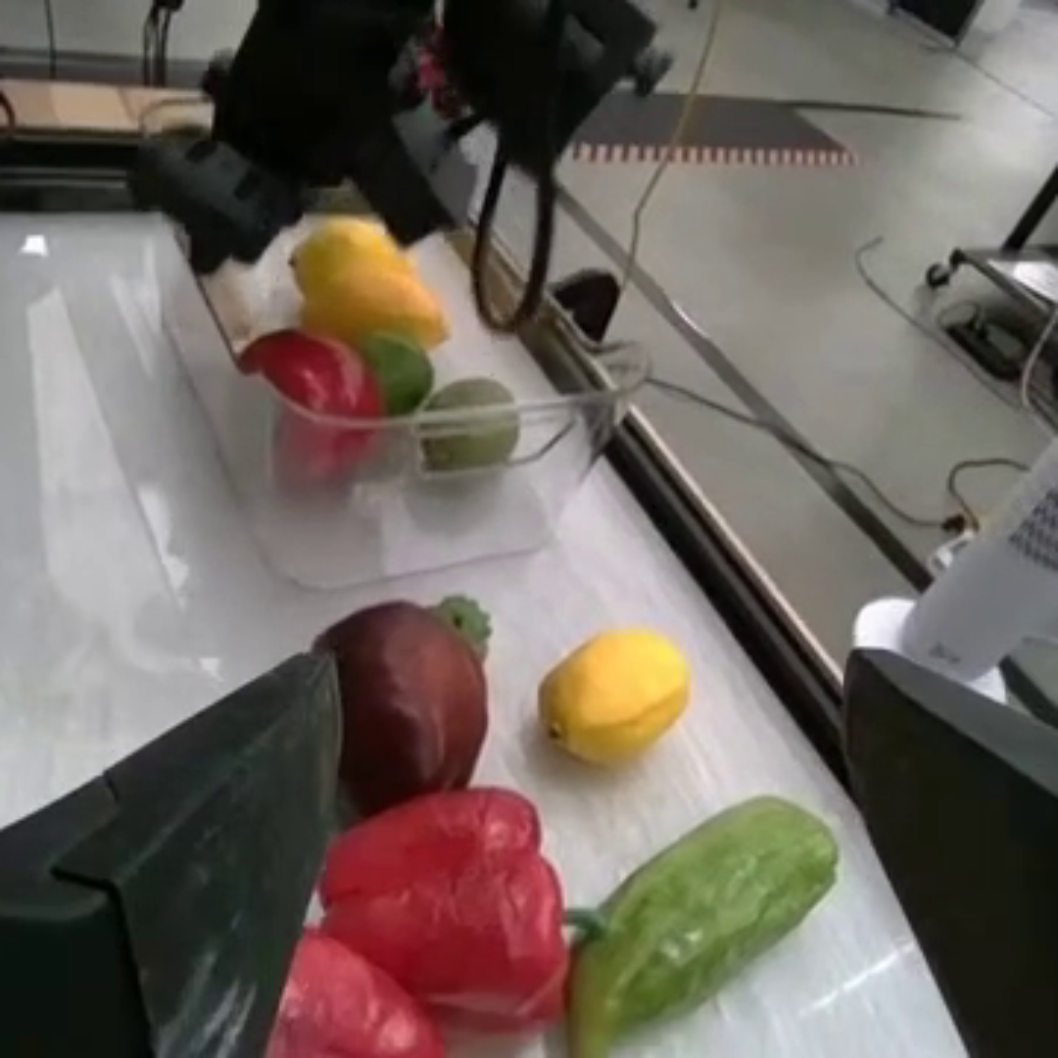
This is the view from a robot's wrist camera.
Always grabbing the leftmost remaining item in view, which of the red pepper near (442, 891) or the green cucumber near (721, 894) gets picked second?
the green cucumber
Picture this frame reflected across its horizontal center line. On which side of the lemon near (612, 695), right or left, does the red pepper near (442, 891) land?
left
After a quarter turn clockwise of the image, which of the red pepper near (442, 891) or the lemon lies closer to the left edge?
the red pepper
